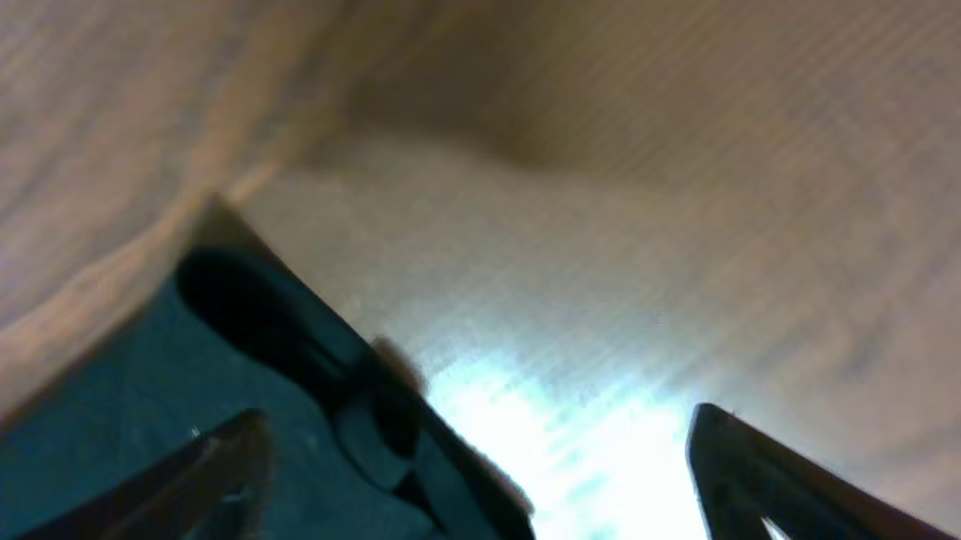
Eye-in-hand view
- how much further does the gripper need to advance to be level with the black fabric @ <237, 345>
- 76 mm or so.
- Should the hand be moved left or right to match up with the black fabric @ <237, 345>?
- Left.
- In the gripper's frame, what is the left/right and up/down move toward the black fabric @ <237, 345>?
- Move the gripper 87 mm to the left and 28 mm down.
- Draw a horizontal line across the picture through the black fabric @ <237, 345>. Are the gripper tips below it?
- Yes.
